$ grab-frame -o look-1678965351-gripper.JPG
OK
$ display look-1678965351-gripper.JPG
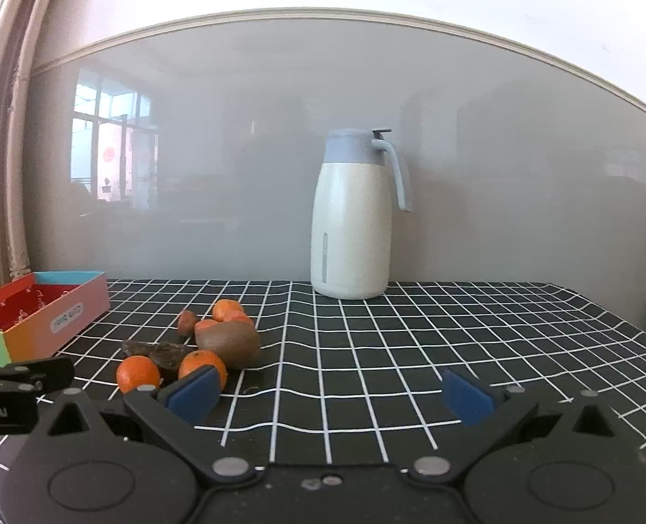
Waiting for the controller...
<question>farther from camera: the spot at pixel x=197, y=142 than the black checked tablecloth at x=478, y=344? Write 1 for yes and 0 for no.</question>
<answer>1</answer>
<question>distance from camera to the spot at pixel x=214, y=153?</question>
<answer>Depth: 585 millimeters.</answer>
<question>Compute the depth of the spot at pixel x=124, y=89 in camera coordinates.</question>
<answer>That's 551 millimeters.</answer>
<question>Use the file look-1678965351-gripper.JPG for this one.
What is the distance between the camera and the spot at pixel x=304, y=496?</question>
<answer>It's about 47 millimeters away.</answer>
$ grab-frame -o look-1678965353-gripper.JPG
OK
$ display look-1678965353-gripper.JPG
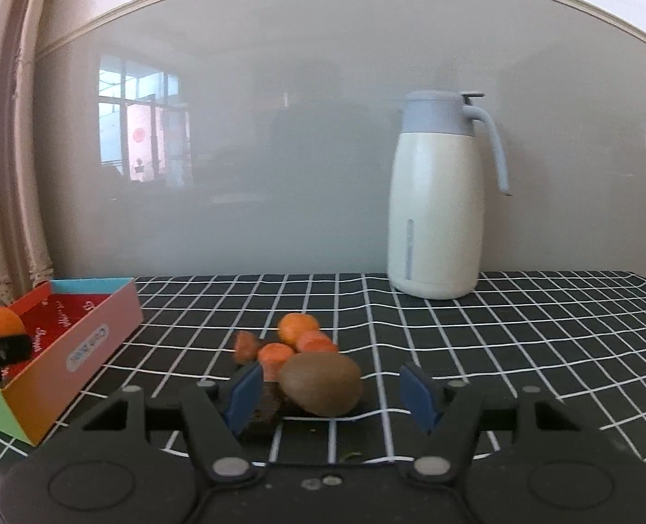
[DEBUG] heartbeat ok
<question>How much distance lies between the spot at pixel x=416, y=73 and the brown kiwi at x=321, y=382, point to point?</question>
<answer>Just about 455 millimeters.</answer>
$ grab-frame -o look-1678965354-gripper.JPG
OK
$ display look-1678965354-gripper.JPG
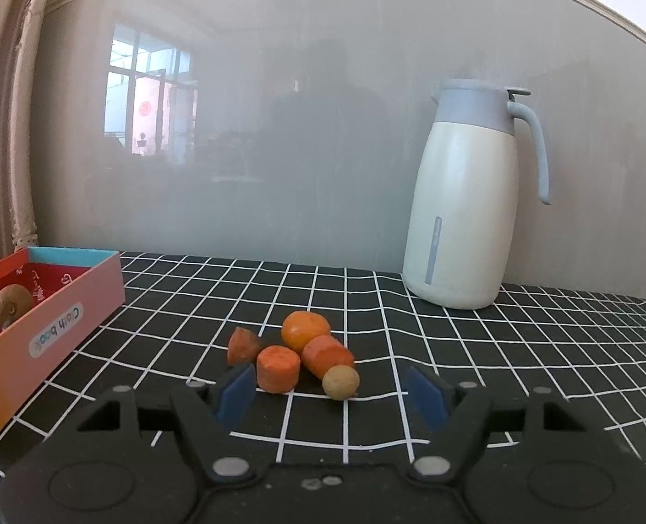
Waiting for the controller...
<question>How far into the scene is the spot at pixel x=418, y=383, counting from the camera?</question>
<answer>About 110 millimeters from the camera.</answer>
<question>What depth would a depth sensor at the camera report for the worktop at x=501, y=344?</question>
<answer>About 298 millimeters.</answer>
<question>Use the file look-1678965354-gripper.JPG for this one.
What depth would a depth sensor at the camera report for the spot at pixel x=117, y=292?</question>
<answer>Estimated at 307 millimeters.</answer>
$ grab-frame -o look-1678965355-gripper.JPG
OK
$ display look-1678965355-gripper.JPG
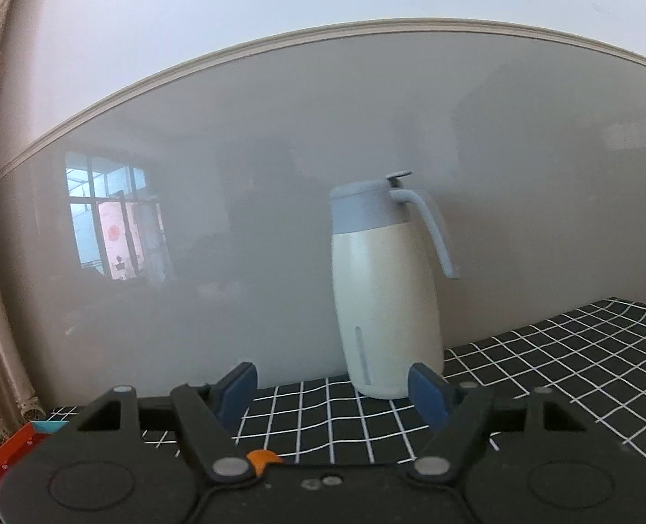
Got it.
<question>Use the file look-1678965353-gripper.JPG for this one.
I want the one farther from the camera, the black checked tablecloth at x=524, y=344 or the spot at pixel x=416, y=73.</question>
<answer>The spot at pixel x=416, y=73 is farther.</answer>
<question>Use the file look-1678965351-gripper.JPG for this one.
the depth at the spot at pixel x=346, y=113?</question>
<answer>I'd say 579 millimeters.</answer>
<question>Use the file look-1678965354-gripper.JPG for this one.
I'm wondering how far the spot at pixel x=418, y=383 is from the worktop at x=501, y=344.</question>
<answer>My estimate is 240 millimeters.</answer>
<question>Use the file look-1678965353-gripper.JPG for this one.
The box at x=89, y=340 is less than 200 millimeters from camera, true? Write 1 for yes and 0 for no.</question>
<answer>0</answer>
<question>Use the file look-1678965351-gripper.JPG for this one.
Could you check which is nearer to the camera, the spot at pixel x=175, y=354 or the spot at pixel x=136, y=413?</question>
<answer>The spot at pixel x=136, y=413 is nearer the lens.</answer>
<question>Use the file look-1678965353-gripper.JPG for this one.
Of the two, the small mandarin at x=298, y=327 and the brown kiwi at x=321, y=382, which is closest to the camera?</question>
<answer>The closer one is the brown kiwi.</answer>
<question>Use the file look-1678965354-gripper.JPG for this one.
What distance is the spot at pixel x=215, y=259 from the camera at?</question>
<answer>Its depth is about 462 millimeters.</answer>
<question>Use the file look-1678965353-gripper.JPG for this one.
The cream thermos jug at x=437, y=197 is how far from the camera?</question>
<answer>It's roughly 377 millimeters from the lens.</answer>
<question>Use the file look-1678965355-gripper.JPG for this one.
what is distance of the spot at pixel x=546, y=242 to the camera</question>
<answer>482 millimeters or so.</answer>
